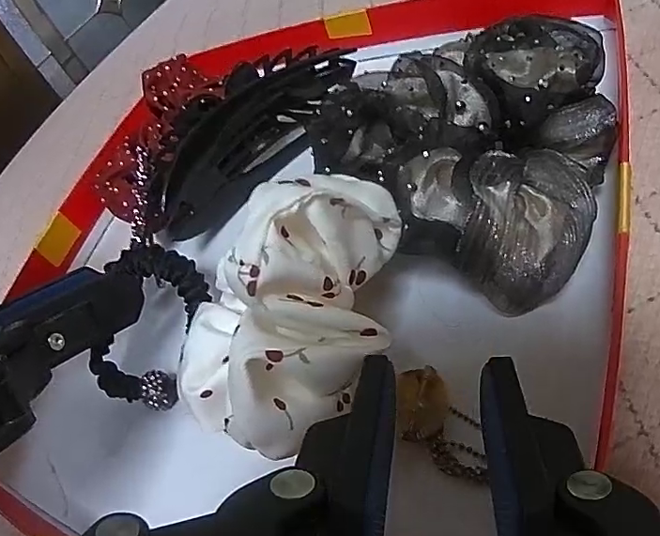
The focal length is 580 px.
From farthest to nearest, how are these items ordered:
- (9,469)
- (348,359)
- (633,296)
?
(9,469)
(633,296)
(348,359)

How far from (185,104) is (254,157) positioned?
4.1cm

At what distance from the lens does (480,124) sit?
153mm

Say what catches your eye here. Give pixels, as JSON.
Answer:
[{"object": "chain", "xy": [429, 403]}]

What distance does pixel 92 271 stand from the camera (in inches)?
7.62

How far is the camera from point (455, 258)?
147 millimetres

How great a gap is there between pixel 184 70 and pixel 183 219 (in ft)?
0.329

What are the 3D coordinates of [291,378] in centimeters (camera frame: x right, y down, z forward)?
(-0.9, 2.5, 12.9)

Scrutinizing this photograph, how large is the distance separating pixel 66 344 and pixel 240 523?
109 mm

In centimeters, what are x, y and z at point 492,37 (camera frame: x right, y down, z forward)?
(5.0, -7.3, 16.6)

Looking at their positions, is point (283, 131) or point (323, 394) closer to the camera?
point (323, 394)

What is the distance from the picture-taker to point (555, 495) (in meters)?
0.075

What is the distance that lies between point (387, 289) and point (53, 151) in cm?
39.3

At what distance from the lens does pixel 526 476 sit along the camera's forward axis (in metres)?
0.080

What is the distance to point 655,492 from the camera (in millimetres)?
116

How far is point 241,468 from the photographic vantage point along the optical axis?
0.167 m

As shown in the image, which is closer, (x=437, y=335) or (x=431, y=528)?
(x=431, y=528)

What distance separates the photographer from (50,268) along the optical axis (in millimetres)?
275
